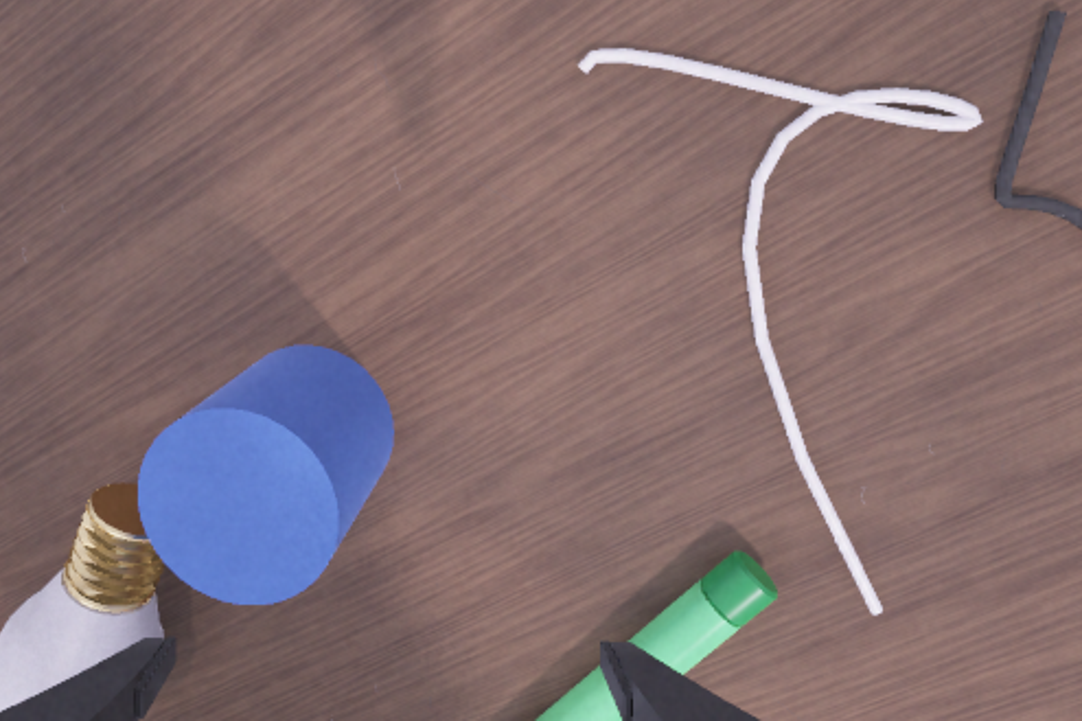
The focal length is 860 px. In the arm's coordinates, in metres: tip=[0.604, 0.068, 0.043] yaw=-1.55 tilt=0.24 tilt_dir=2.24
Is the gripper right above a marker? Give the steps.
Marker: at (682, 632)
Spot straight below the gripper: (481, 411)
Gap right in the image ≈ 0.056 m
Gap up in the image ≈ -0.052 m
Image right, in the arm's axes = (cos(yaw), sin(yaw)) = (cos(-1.55), sin(-1.55)) = (0.021, -1.000)
Image up, in the arm's axes = (-sin(yaw), cos(yaw)) = (1.000, 0.021)
Move = gap right × image right + gap up × image up = 0.056 × (0.021, -1.000) + (-0.052) × (1.000, 0.021) = (-0.051, -0.057) m
Target = tip + move = (0.604, 0.068) + (-0.051, -0.057) = (0.553, 0.011) m
Distance to move = √((-0.051)² + (-0.057)²) = 0.076 m
Lined up (within 0.02 m)? 0.076 ≥ 0.02, so no
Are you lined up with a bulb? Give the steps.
Bulb: at (84, 603)
Spot straight below the gripper: (481, 411)
Gap right in the image ≈ -0.102 m
Gap up in the image ≈ -0.050 m
Image right, in the arm's axes = (cos(yaw), sin(yaw)) = (cos(-1.55), sin(-1.55)) = (0.021, -1.000)
Image up, in the arm's axes = (-sin(yaw), cos(yaw)) = (1.000, 0.021)
Move = gap right × image right + gap up × image up = -0.102 × (0.021, -1.000) + (-0.050) × (1.000, 0.021) = (-0.052, 0.101) m
Target = tip + move = (0.604, 0.068) + (-0.052, 0.101) = (0.552, 0.169) m
Distance to move = √((-0.052)² + 0.101²) = 0.114 m
Lined up (within 0.02 m)? 0.114 ≥ 0.02, so no
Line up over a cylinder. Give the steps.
Cylinder: at (266, 476)
Spot straight below the gripper: (481, 411)
Gap right in the image ≈ -0.041 m
Gap up in the image ≈ 0.001 m
Image right, in the arm's axes = (cos(yaw), sin(yaw)) = (cos(-1.55), sin(-1.55)) = (0.021, -1.000)
Image up, in the arm's axes = (-sin(yaw), cos(yaw)) = (1.000, 0.021)
Move = gap right × image right + gap up × image up = -0.041 × (0.021, -1.000) + 0.001 × (1.000, 0.021) = (0.000, 0.041) m
Target = tip + move = (0.604, 0.068) + (0.000, 0.041) = (0.604, 0.109) m
Distance to move = √(0.000² + 0.041²) = 0.041 m
Lined up before moving (within 0.02 m)? 0.041 ≥ 0.02, so no
